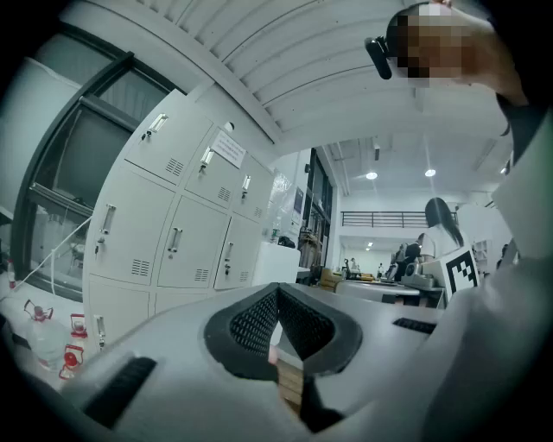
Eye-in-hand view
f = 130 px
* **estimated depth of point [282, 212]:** 119cm.
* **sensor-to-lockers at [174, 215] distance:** 49cm.
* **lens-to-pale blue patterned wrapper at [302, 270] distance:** Not found.
